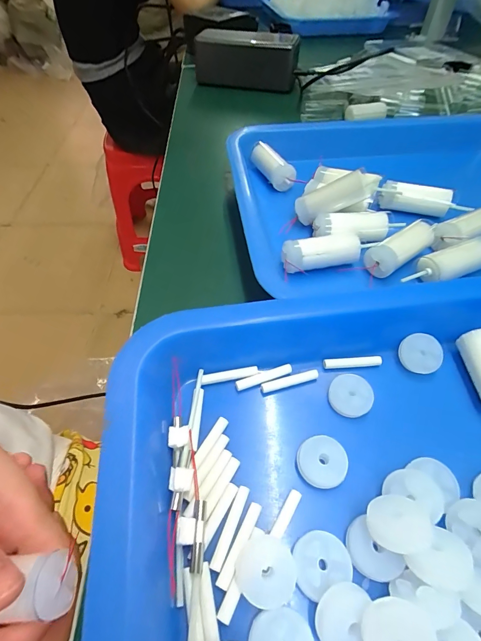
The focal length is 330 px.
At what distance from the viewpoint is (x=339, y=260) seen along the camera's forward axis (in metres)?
0.221

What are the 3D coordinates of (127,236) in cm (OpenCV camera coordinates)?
(-40.3, -29.8, 118.8)

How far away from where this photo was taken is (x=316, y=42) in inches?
25.48

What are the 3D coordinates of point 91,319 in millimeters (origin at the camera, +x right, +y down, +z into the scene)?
(-510, -2, 1141)

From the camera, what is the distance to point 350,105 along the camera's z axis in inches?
14.76

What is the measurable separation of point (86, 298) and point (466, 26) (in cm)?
124.3

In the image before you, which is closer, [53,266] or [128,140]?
[128,140]

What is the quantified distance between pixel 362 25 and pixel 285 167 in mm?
599

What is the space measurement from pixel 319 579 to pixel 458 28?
92.9cm

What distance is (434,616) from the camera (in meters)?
0.105

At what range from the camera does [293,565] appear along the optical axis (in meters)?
0.118

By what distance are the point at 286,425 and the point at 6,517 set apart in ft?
0.401

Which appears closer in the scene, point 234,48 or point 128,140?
point 234,48

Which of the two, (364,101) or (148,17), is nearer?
(364,101)

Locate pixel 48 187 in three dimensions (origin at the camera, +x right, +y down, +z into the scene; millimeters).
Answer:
(-982, -681, 1706)

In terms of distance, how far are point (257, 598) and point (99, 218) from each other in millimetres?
1693

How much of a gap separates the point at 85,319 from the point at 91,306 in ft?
0.177

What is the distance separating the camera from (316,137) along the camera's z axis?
1.070 ft

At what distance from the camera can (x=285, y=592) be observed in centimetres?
11.5

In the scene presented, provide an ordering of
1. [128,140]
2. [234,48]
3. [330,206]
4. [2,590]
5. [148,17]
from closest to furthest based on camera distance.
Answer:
1. [2,590]
2. [330,206]
3. [234,48]
4. [148,17]
5. [128,140]

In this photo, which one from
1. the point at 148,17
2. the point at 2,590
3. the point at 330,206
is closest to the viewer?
the point at 2,590

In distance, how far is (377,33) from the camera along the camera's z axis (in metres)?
0.659

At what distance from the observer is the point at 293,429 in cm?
16.1
